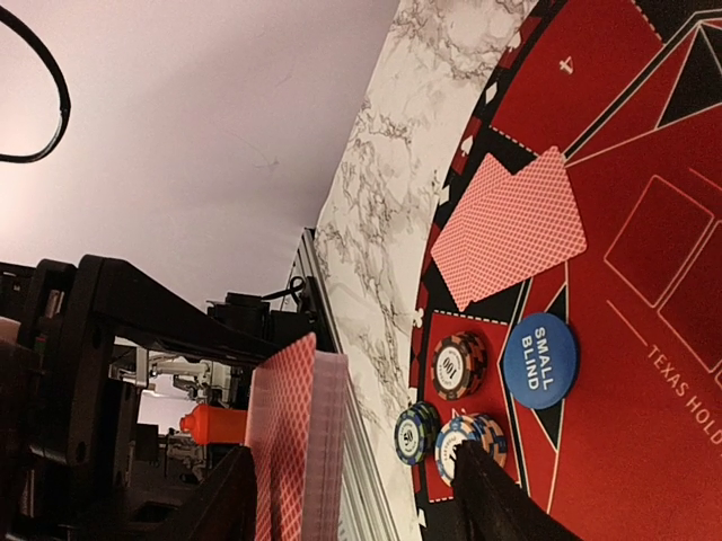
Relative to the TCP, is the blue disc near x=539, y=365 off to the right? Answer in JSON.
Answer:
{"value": true}
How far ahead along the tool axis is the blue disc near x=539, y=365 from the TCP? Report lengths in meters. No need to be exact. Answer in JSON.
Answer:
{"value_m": 0.07}
